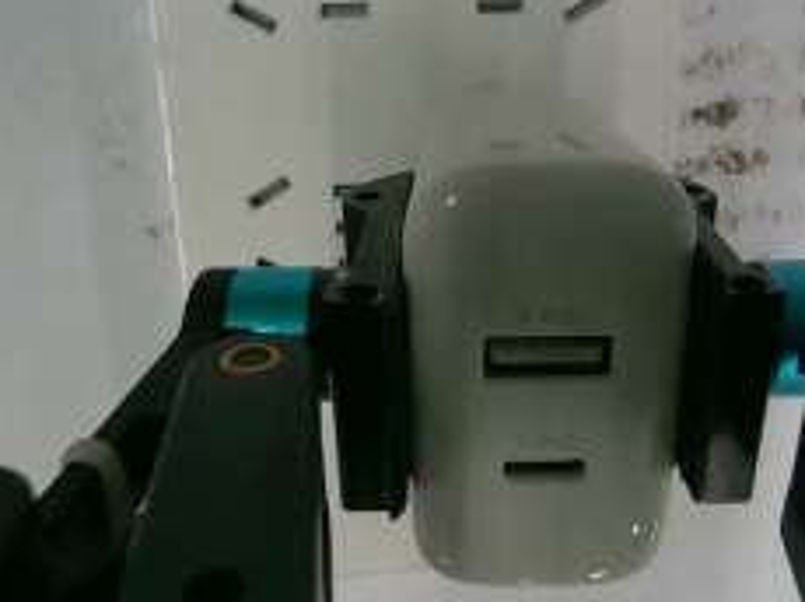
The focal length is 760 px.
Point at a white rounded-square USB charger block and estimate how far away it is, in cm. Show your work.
Location: (547, 243)
Edge pixels: (416, 331), (680, 357)
Apparent size = sqrt((680 - 416)^2 + (357 - 331)^2) = 265 px
Physical size: about 3.0 cm
Distance from the camera = focal length * physical size / apparent size = 760 * 3.0 / 265 = 8.6 cm
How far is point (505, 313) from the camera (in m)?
0.083
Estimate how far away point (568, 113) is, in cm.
10.0
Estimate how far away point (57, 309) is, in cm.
15.6
